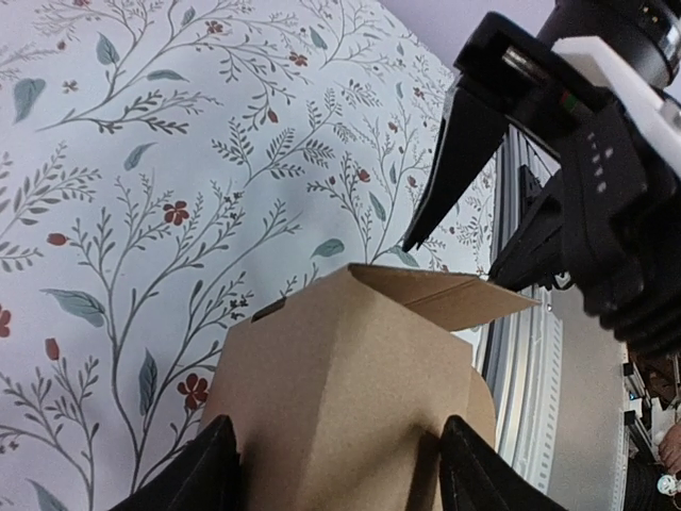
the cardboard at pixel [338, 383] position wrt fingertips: 0.0 centimetres to the left, then 2.6 centimetres up, then 0.3 centimetres back.
